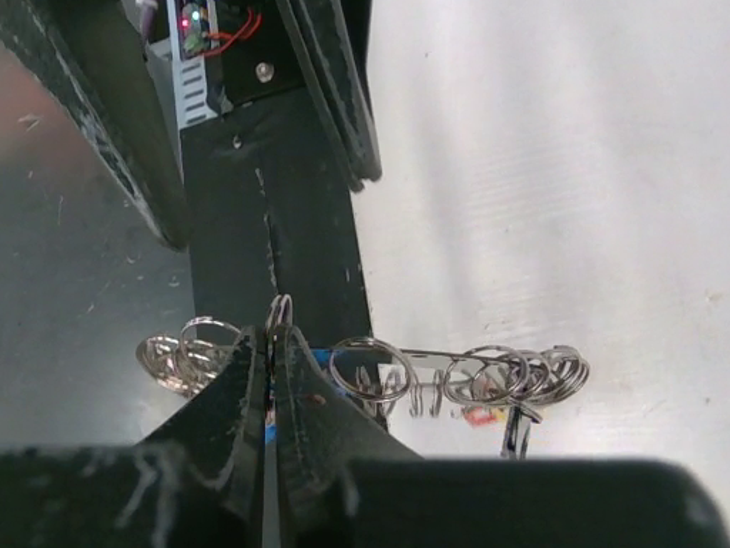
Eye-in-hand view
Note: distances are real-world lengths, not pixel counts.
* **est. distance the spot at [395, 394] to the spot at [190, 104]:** 0.27 m
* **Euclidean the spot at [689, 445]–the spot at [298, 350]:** 0.31 m
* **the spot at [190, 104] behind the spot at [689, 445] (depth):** 0.11 m
